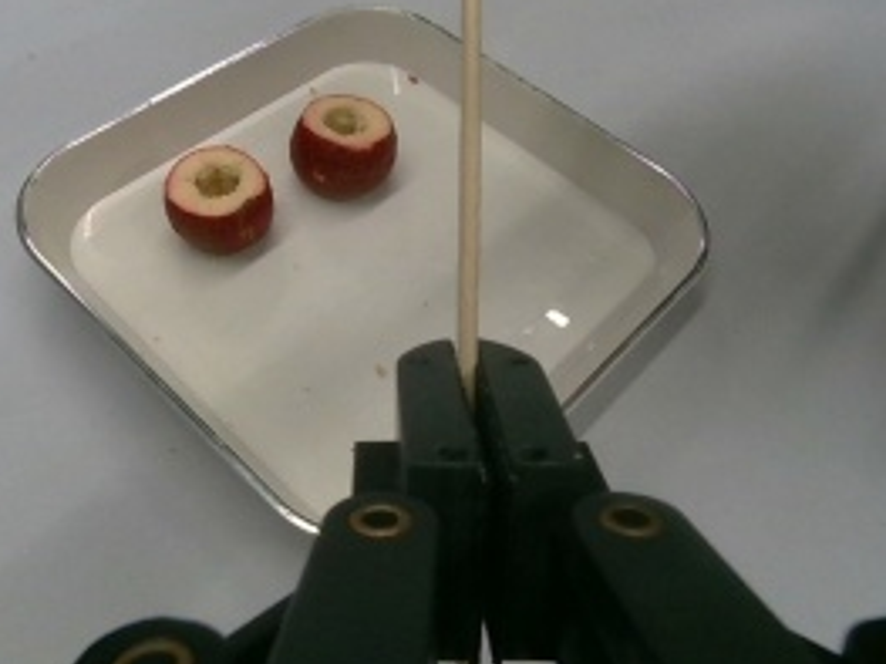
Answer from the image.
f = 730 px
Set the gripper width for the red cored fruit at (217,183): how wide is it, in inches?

It measures about 1.1 inches.

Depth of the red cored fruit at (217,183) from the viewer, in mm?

Close to 206 millimetres.

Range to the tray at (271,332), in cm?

Somewhere near 19.6 centimetres.

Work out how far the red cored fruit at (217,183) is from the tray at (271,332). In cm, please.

Best guess: 4.7 centimetres.

